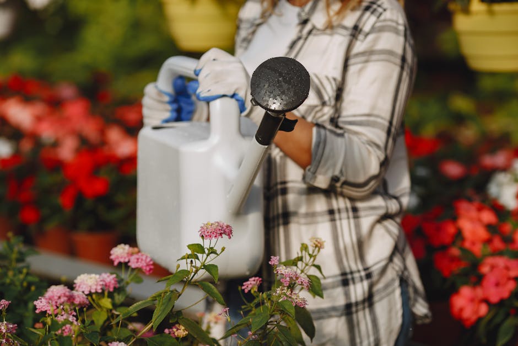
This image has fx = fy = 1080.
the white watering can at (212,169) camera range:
148.3 centimeters
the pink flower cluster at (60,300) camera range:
143.6 centimeters
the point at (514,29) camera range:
203.7 centimeters
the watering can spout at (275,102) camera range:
128.5 centimeters
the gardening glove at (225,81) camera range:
149.3 centimeters
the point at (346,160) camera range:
159.6 centimeters
